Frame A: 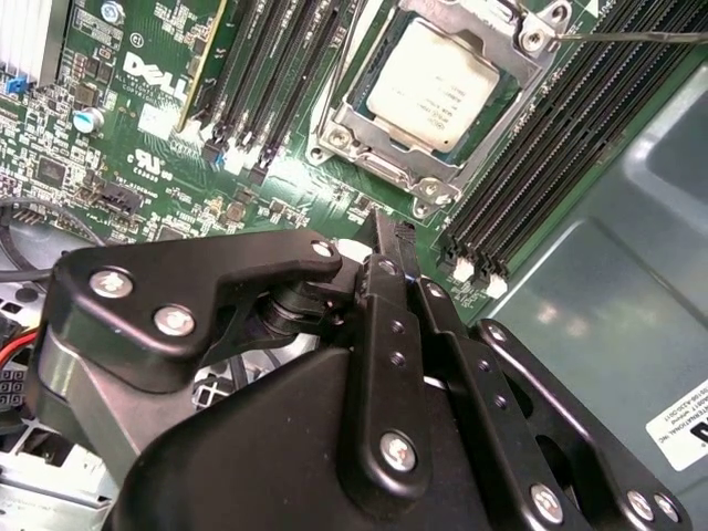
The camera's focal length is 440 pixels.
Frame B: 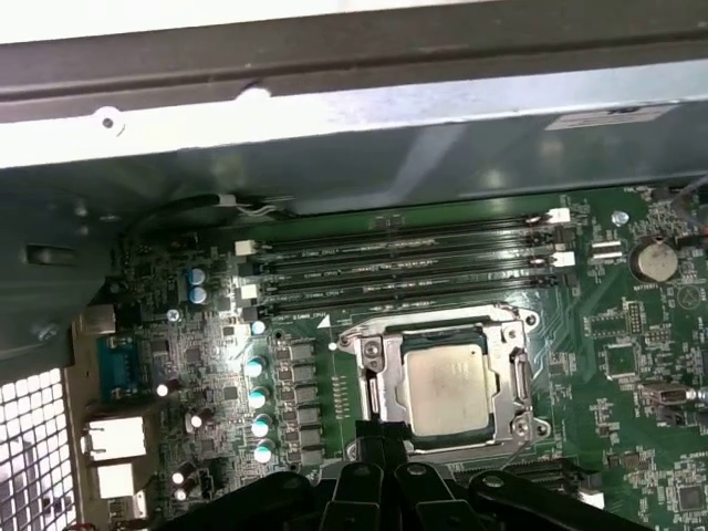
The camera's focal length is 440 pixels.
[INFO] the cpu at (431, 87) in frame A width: 4.2 cm.
